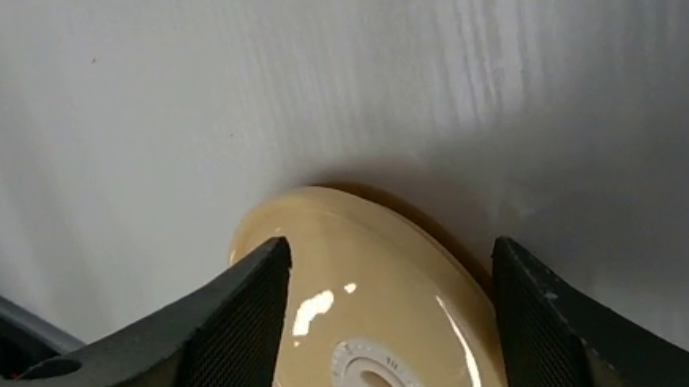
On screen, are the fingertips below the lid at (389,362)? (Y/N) N
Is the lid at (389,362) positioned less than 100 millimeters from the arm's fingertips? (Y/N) Y
